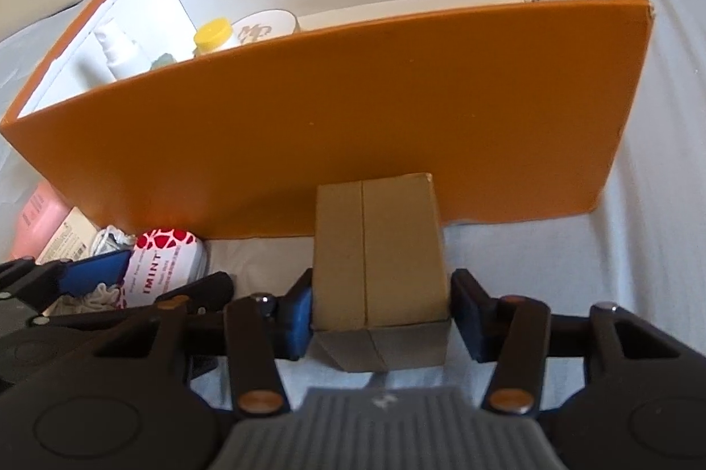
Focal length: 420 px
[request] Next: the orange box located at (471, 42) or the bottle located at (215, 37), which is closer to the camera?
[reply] The orange box.
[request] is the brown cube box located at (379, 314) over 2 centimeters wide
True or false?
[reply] True.
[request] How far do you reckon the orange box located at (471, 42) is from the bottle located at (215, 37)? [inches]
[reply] Approx. 5.4 inches.
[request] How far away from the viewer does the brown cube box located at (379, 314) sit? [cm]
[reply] Approx. 10.4 centimeters.
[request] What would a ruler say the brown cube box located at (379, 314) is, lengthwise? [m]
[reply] Approx. 0.061 meters.
